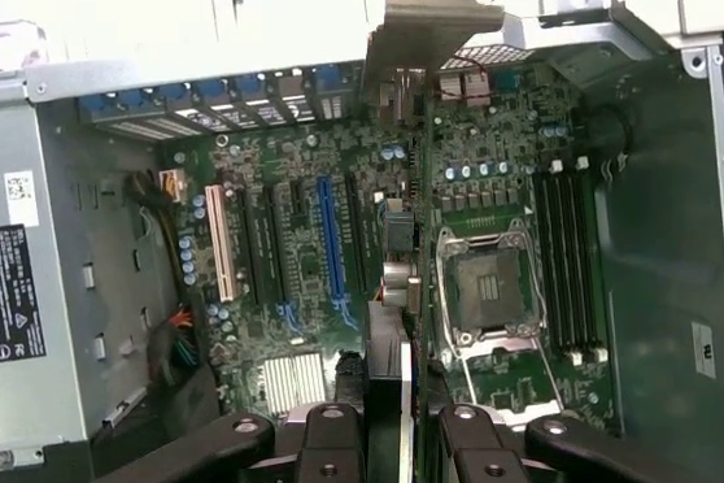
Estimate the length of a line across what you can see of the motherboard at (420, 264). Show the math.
Physical size ≈ 31.4 cm
Edges: (190, 293), (596, 242)
Size in the image = √((596 − 190)² + (293 − 242)²) = 409 px
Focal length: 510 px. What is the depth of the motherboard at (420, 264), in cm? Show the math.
Depth = focal length × physical size / size in the image = 510 × 31.4 / 409 = 39.2 cm
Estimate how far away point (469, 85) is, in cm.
36.1
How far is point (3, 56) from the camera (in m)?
0.260
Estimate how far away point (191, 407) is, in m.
0.320
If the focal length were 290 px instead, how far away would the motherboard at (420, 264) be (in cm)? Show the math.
Depth = focal length × physical size / size in the image = 290 × 31.4 / 409 = 22.3 cm
